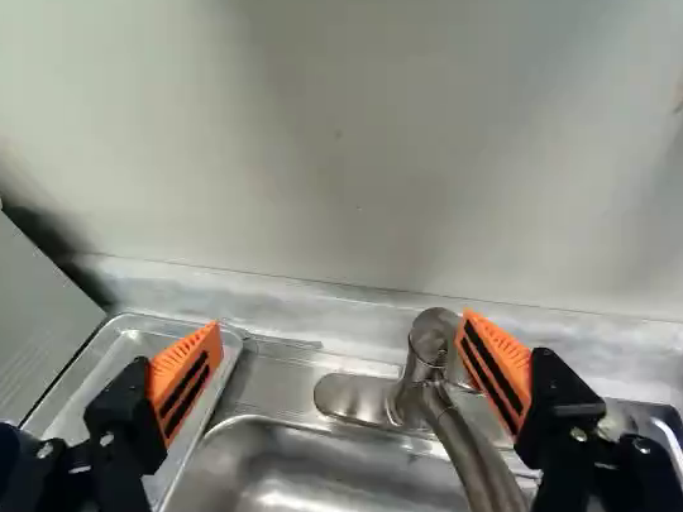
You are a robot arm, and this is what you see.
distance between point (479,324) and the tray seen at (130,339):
0.522m.
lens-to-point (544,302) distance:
0.359m.
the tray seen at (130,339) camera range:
0.473m.
